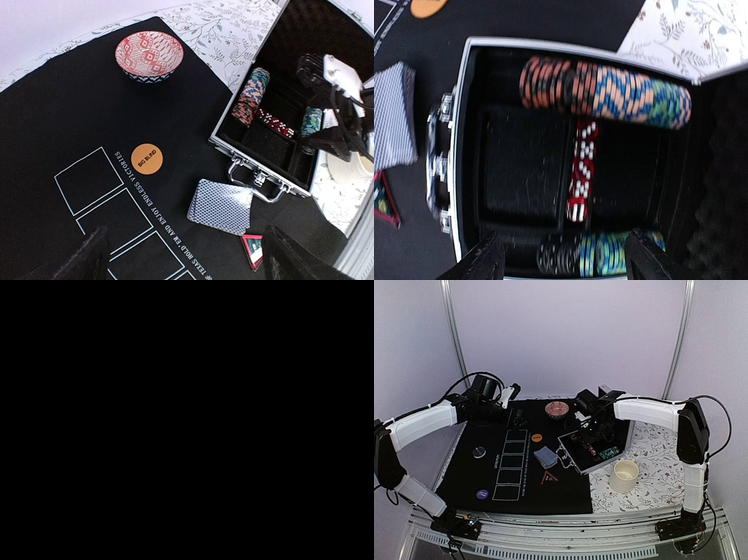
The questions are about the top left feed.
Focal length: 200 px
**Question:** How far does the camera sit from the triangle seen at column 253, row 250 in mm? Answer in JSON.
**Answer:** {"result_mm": 266}

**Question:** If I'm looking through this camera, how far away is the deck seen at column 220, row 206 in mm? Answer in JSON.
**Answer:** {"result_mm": 267}

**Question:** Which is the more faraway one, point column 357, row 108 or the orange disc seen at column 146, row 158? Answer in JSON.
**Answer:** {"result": "orange disc seen at column 146, row 158"}

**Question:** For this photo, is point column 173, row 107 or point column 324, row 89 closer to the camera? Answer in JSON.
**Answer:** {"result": "point column 324, row 89"}

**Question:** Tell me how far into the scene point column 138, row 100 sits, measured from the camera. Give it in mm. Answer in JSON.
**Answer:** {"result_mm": 339}

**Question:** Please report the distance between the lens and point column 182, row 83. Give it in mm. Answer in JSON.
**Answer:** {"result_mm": 367}

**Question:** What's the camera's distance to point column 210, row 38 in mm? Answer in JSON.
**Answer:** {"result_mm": 433}

